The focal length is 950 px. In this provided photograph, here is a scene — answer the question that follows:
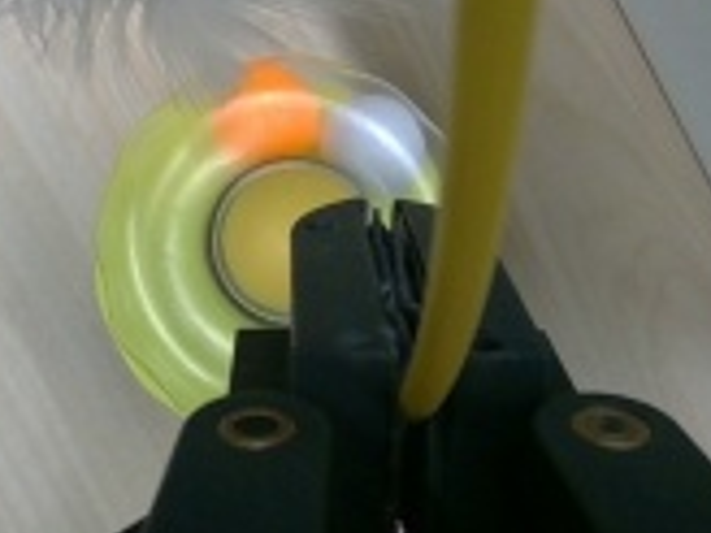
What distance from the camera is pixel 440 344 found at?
0.262 ft

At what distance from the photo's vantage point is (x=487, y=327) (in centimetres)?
8.7

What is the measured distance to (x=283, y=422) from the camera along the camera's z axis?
0.08 m

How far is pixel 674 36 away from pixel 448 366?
0.700 feet

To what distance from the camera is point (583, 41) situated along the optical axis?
11.31 inches

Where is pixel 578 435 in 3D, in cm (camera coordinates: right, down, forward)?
(1.7, 1.3, 7.5)

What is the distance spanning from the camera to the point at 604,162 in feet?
0.95

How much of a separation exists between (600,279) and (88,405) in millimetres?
157

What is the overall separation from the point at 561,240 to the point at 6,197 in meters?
0.16

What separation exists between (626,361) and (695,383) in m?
0.02

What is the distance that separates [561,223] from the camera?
11.38 inches

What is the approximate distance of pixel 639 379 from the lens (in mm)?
296

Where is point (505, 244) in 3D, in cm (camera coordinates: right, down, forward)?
(4.4, -0.7, 28.7)

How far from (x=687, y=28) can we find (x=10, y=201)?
194 millimetres

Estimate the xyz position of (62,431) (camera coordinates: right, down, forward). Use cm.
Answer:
(-8.5, 4.7, 27.0)

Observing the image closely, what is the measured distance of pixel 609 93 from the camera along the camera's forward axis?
0.950 ft

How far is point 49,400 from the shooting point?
26.9 cm

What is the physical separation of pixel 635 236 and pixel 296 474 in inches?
9.52
